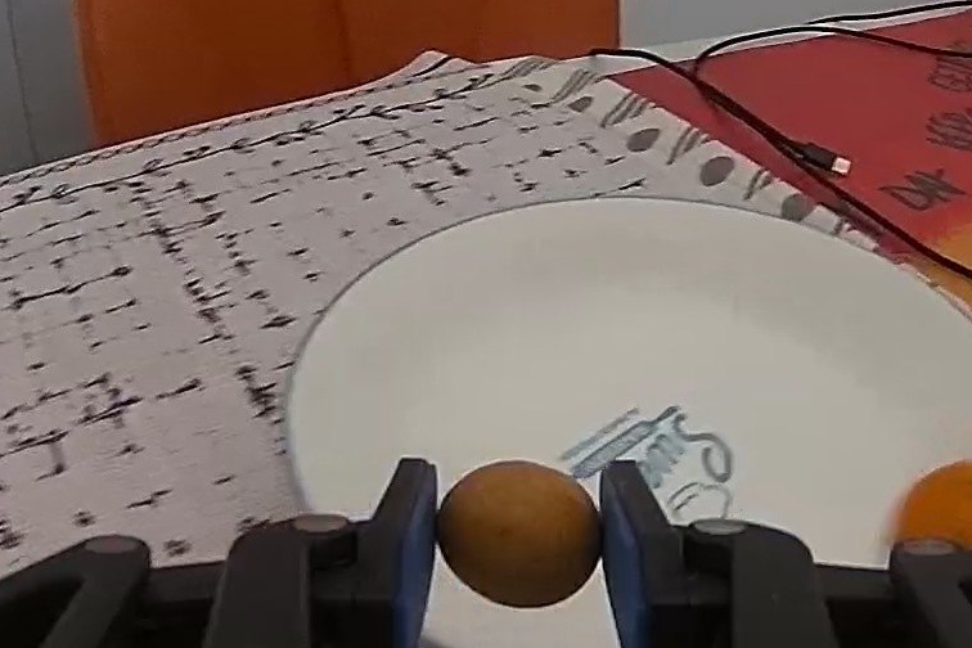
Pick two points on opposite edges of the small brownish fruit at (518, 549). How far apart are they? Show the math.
True span ≈ 2.1 cm
Edge pixels: (518, 462), (518, 608)
Span in the image = 608 - 462 = 146 px
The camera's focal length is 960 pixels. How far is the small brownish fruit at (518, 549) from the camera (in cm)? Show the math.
Distance from the camera = focal length · true span / span in the image = 960 · 2.1 / 146 = 13.8 cm
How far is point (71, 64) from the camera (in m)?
1.510
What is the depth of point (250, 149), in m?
0.446
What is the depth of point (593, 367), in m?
0.304
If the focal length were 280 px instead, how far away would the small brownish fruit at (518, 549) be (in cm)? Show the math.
Distance from the camera = focal length · true span / span in the image = 280 · 2.1 / 146 = 4.0 cm
